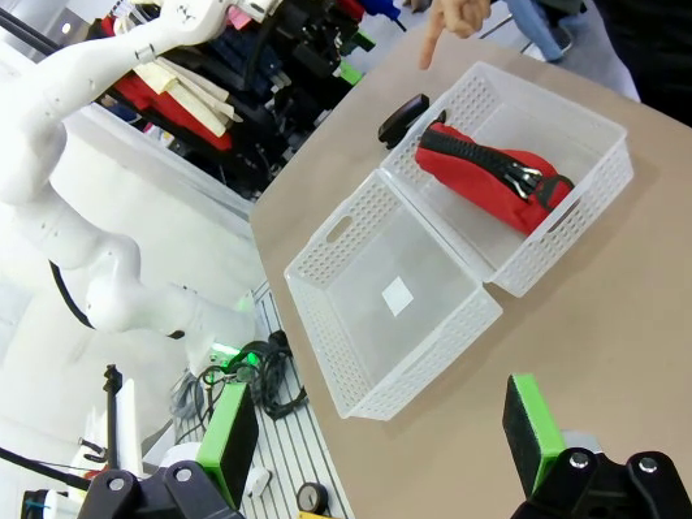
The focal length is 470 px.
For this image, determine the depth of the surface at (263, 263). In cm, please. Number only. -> 92.5
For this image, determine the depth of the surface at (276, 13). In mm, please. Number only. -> 592
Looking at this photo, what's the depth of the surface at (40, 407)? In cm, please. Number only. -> 214.4
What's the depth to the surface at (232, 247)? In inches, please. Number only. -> 84.7
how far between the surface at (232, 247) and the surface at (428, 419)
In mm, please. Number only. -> 1775
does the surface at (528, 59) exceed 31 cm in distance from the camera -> Yes.
